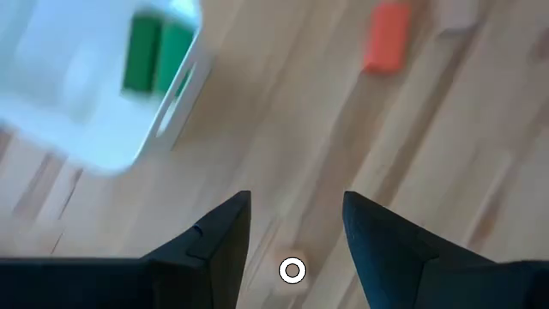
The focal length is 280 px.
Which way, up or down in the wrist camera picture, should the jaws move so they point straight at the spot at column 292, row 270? down
